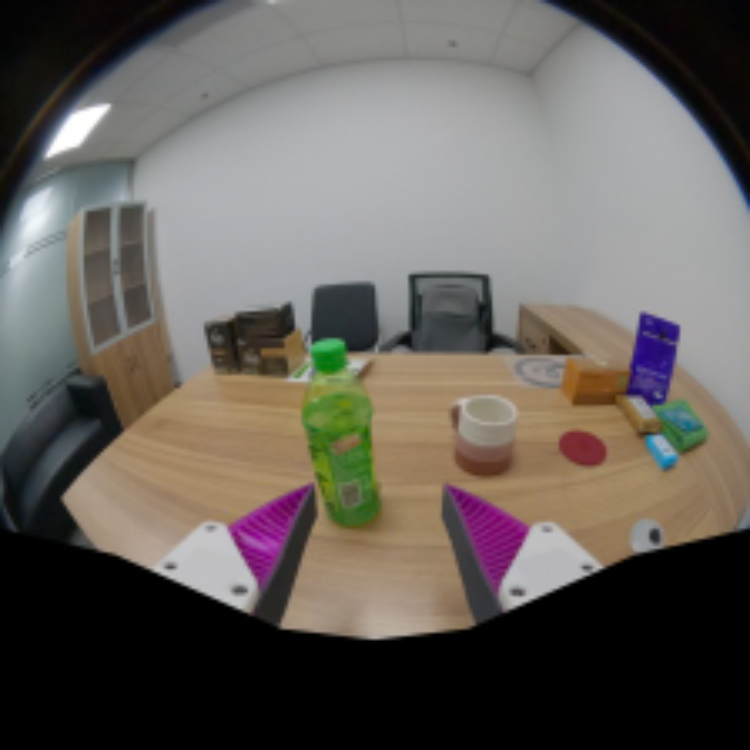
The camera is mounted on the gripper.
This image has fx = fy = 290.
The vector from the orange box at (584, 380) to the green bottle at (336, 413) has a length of 46.3 cm.
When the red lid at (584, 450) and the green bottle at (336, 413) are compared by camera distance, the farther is the red lid.
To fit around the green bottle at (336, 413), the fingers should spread 4.7 cm.
